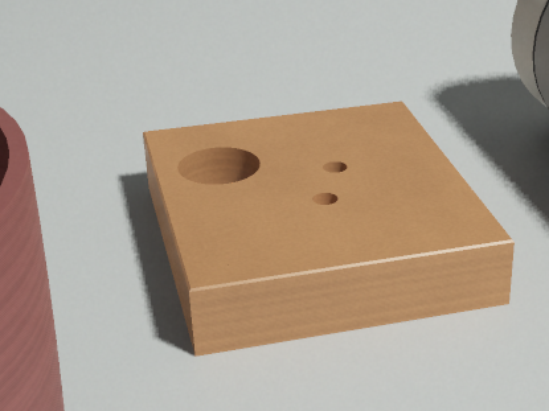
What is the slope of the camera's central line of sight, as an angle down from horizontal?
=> 29 degrees
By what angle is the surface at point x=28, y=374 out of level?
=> 88 degrees
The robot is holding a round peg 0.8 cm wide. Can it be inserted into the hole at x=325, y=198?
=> No
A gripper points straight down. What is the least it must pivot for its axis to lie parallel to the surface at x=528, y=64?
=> 12 degrees
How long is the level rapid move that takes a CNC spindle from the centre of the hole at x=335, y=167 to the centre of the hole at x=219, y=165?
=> 2.9 cm
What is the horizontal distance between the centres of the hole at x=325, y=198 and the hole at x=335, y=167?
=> 1.7 cm
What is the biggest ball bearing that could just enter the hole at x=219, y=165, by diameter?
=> 2.1 cm
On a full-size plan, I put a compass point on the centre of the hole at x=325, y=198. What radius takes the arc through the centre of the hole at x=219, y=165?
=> 3.2 cm
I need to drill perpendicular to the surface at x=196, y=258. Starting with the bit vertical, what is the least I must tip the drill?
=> 0 degrees
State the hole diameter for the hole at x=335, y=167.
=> 0.6 cm
